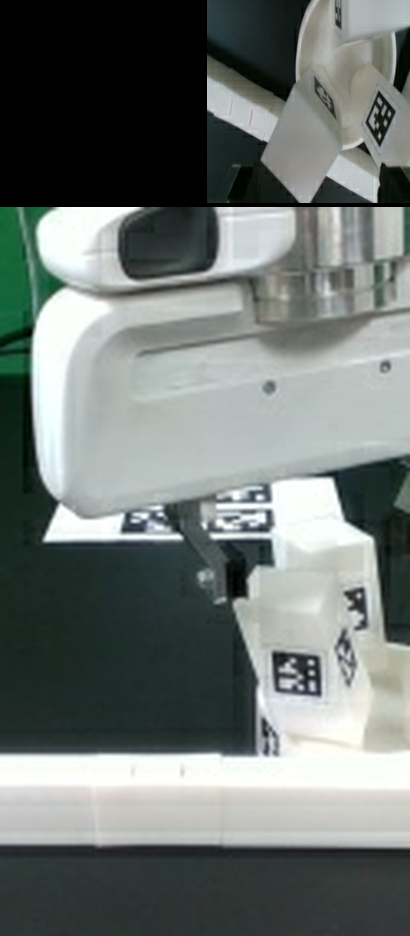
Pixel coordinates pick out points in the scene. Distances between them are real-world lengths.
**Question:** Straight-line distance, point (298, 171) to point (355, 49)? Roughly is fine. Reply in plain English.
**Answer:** Roughly 0.11 metres in a straight line.

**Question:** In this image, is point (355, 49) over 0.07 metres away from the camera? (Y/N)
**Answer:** Y

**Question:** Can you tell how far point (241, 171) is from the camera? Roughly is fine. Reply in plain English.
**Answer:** About 0.07 metres from the camera.

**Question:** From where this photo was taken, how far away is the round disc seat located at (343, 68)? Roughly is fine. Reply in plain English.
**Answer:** The round disc seat located at (343, 68) sits about 0.17 metres away.

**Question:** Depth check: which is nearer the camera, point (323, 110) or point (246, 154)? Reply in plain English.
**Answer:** Point (323, 110) is in front.

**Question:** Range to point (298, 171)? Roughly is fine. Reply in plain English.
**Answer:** Roughly 0.09 metres.

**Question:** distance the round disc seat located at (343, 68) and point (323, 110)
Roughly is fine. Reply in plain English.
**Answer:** 0.08 metres

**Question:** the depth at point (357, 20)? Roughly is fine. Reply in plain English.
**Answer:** The depth is 0.08 metres.

